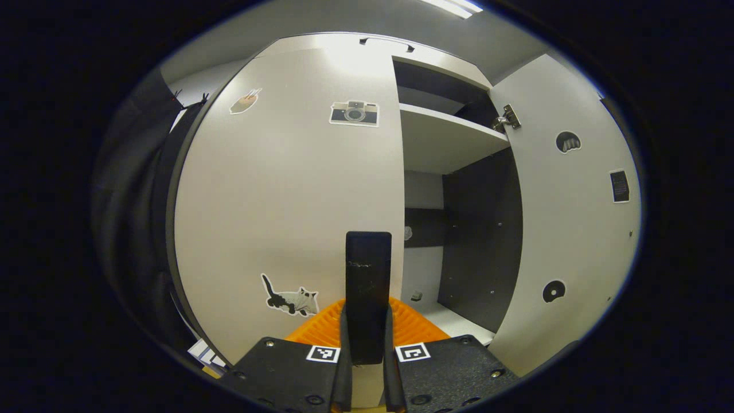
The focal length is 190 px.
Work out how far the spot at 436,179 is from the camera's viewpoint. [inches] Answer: ~19.9in
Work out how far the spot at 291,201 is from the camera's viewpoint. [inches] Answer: ~5.8in
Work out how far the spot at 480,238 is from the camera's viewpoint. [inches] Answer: ~13.7in
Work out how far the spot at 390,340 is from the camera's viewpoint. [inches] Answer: ~2.8in
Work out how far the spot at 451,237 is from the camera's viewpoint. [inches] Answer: ~18.2in
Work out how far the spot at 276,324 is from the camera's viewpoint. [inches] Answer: ~5.2in
